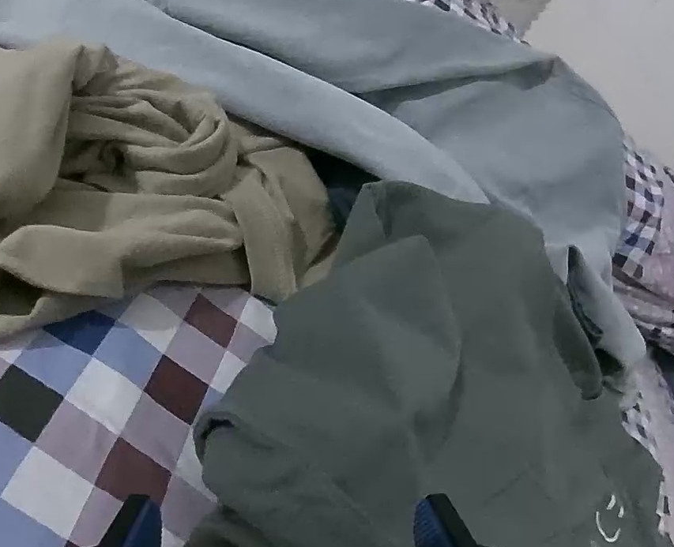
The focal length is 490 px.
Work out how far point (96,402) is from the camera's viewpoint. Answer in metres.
I'd say 0.154m.
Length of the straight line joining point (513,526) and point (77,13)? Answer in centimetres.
47.1cm
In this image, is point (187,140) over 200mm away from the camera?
yes
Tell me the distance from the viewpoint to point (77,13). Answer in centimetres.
Looks like 32.1cm.
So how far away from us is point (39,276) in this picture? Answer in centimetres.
It's roughly 15.5cm from the lens.
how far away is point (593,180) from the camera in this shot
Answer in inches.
Its depth is about 23.5in.
